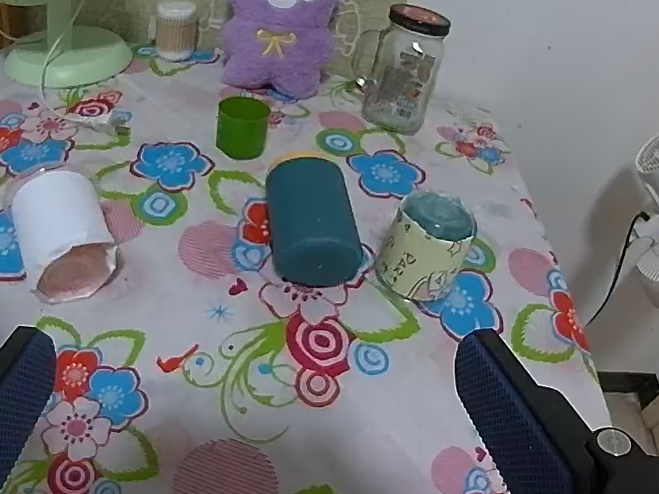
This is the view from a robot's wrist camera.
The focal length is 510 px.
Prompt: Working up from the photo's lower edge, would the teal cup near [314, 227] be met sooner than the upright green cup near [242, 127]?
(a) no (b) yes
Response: b

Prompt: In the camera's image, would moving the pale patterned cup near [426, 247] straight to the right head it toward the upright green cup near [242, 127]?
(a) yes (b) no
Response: b

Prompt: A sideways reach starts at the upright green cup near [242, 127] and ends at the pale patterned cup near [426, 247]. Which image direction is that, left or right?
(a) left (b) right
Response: b

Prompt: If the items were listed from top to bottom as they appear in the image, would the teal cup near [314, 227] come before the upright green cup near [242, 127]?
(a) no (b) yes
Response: a

